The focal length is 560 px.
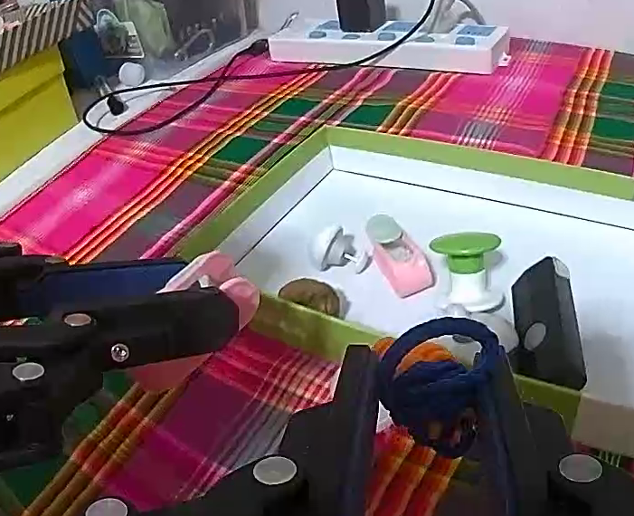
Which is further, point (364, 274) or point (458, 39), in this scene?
point (458, 39)

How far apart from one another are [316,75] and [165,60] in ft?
0.682

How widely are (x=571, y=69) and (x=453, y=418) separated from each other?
1.525 feet

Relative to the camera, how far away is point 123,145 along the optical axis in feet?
1.619

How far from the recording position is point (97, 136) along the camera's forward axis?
53.4 cm

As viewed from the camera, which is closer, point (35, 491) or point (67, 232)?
point (35, 491)

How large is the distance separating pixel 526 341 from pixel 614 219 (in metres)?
0.115

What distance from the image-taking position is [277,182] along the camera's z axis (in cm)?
33.8

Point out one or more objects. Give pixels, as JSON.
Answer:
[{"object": "dark blue cord", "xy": [437, 387]}]

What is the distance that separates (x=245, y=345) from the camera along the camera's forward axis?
0.898 ft

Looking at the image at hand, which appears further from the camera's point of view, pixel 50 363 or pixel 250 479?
pixel 50 363

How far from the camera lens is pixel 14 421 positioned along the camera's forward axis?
9.6 cm

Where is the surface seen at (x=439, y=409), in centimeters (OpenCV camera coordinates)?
(2.5, 3.2, 11.1)

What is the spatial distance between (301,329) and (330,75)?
358mm

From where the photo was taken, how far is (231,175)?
41.1cm

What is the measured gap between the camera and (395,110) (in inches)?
17.44

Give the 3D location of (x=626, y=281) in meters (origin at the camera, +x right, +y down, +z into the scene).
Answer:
(0.157, 0.014, 0.253)

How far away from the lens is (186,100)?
0.551 meters
